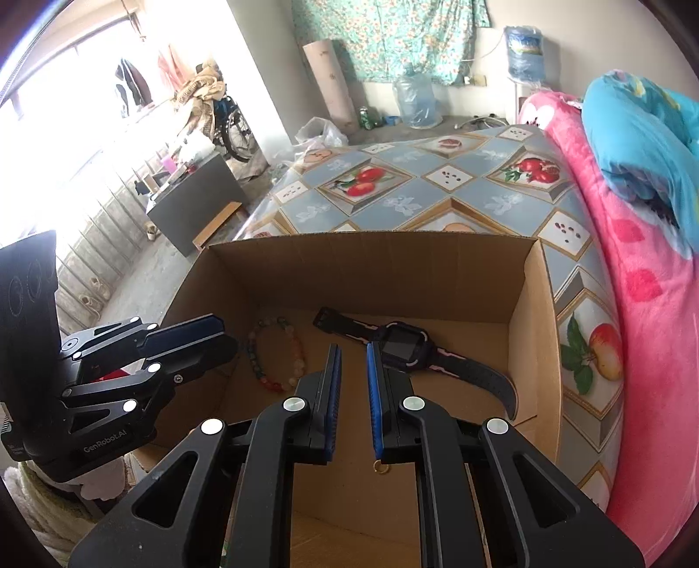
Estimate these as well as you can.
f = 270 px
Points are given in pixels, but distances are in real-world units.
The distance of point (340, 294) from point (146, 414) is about 19.4 centimetres.
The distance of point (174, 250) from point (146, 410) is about 183.7 centimetres.
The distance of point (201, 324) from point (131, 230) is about 247.2 centimetres.
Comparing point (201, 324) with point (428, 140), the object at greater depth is point (428, 140).
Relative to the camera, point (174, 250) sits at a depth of 149.1 centimetres.
